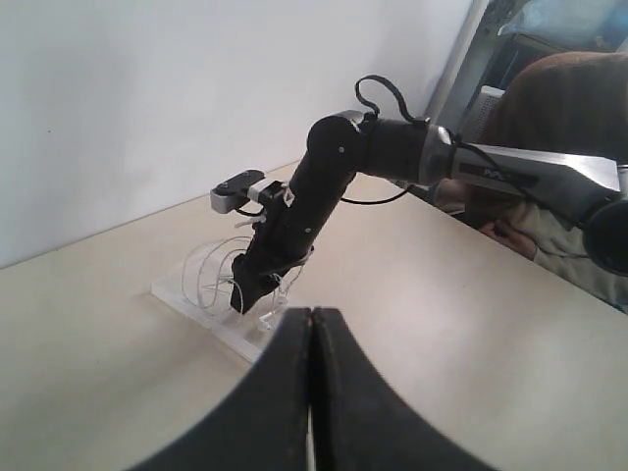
estimated 3D distance, the spot at pixel (x=580, y=358) to the spot at pixel (x=357, y=23) ... 667 mm.
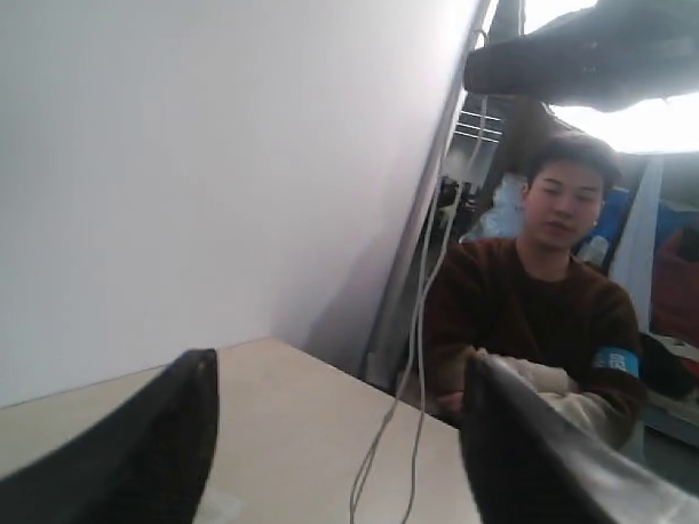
estimated 3D distance, the spot at pixel (x=246, y=216) to the spot at pixel (x=646, y=187) ... 1826 mm.
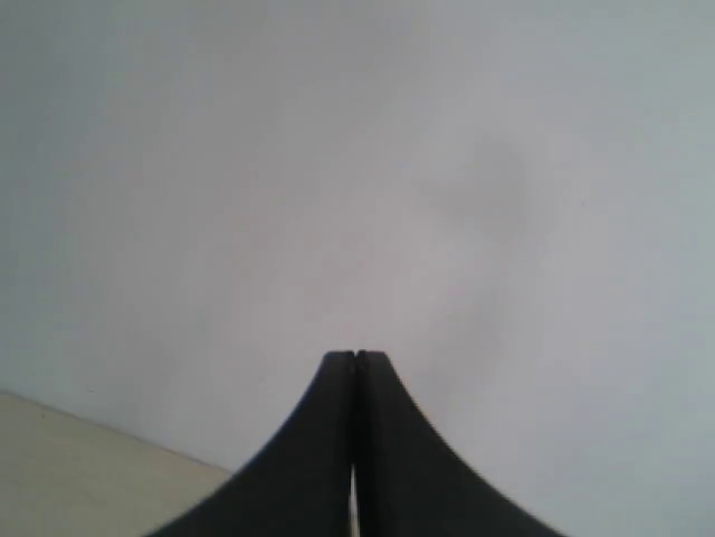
estimated 3D distance, the spot at pixel (x=258, y=489) to the spot at pixel (x=58, y=294) ... 622 mm.
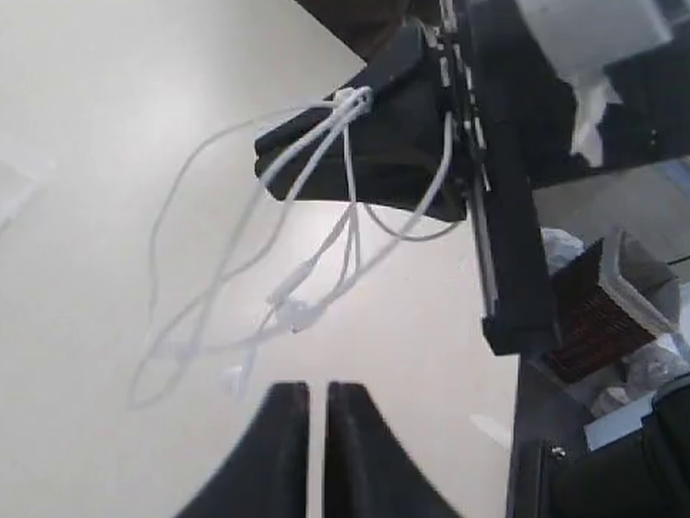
estimated 3D distance, the spot at pixel (x=205, y=298) to the spot at pixel (x=298, y=377) ... 84 mm.
